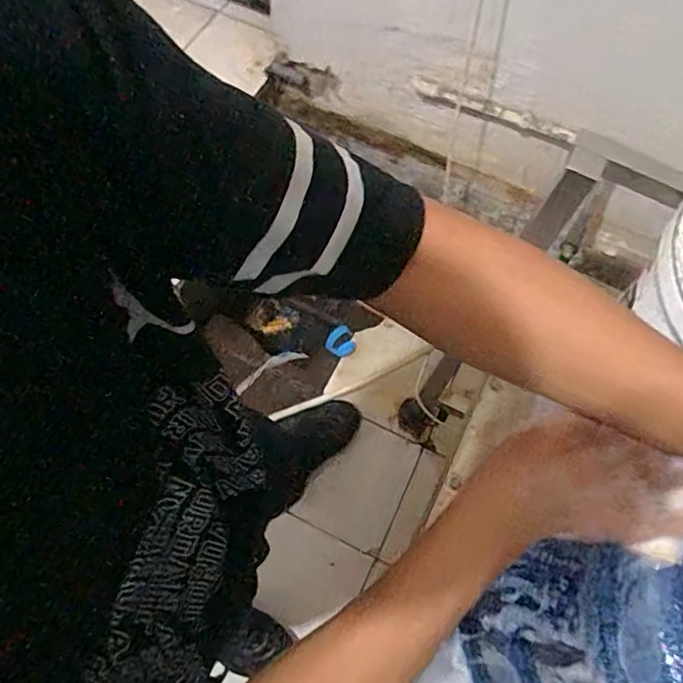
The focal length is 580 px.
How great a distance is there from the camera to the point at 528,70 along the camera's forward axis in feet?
3.478

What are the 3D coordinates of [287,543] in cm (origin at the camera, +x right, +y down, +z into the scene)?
(-12.6, 47.0, 135.7)

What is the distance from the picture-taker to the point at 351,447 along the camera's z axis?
4.842 ft

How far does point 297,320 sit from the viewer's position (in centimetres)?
160.6

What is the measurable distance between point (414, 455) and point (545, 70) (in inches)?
35.07

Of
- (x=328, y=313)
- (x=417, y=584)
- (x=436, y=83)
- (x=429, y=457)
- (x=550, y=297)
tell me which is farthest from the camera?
(x=328, y=313)

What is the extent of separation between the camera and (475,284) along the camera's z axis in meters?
0.305

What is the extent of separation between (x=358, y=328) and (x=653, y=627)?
4.154 ft

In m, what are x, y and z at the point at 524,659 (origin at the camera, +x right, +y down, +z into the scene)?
(0.143, 0.249, 0.455)

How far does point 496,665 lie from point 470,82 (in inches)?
38.90

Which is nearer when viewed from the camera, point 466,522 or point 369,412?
point 466,522

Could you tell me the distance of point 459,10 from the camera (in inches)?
40.01

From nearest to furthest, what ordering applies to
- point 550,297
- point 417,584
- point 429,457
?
point 550,297 → point 417,584 → point 429,457

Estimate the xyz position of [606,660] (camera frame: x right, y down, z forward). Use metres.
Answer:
(0.151, 0.182, 0.333)

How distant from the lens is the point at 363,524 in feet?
4.552

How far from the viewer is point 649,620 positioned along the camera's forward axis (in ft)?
1.051

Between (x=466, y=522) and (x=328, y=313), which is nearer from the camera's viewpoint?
(x=466, y=522)

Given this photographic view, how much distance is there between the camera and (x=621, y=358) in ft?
0.950

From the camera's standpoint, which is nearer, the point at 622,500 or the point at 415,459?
the point at 622,500

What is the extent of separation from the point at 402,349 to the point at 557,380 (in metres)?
1.211

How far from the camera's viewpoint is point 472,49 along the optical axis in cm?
106.6

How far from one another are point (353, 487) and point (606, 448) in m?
1.152

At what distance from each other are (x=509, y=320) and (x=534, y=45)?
91.5 cm
